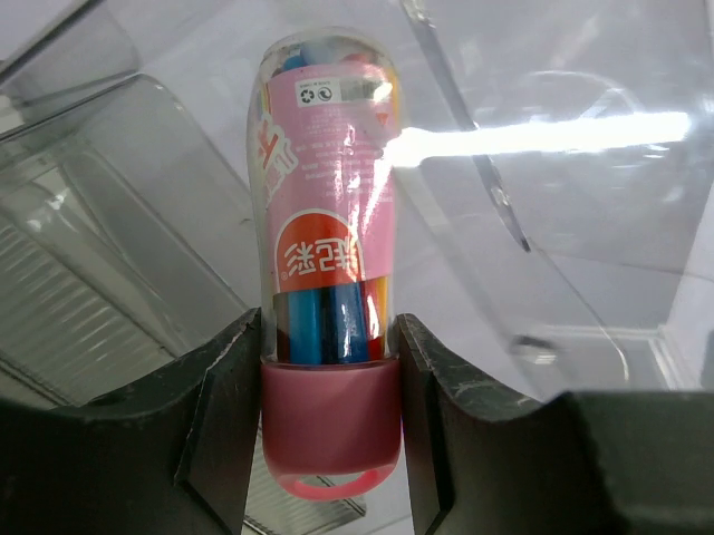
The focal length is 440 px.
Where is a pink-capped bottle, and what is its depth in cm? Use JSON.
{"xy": [324, 119], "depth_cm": 11.6}
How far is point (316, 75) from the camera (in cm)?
11.7
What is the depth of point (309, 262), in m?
0.118
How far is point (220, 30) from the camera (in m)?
0.292
